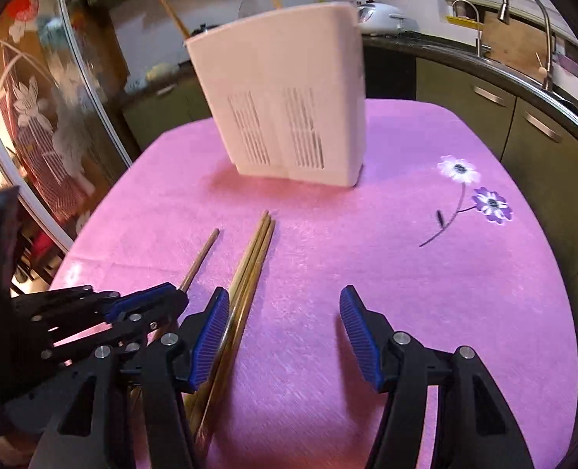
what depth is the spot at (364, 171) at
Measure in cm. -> 22.5 centimetres
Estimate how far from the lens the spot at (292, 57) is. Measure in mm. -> 131 millimetres
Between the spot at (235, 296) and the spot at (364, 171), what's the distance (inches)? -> 6.6 inches
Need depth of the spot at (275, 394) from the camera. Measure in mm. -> 113 millimetres
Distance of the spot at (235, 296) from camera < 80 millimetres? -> no
